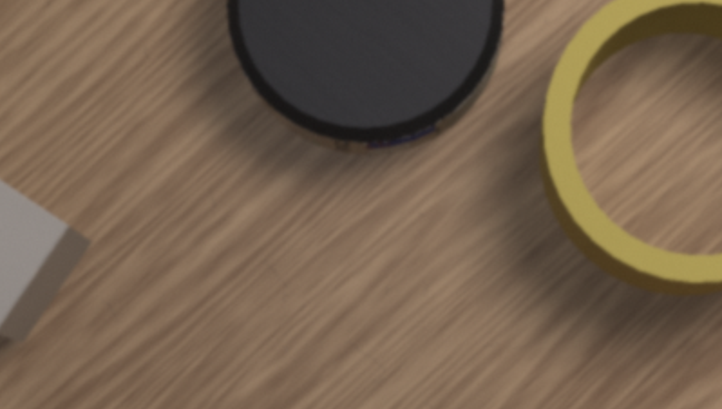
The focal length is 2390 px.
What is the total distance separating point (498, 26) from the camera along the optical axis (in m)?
0.727

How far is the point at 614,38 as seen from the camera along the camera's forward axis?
0.723 m

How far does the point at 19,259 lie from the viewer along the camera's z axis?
711 millimetres

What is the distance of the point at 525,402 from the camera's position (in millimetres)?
745

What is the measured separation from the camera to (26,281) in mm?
710

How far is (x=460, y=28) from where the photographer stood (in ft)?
2.378

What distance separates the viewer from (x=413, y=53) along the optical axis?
0.725 m

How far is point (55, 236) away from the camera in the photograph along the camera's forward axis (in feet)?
2.334
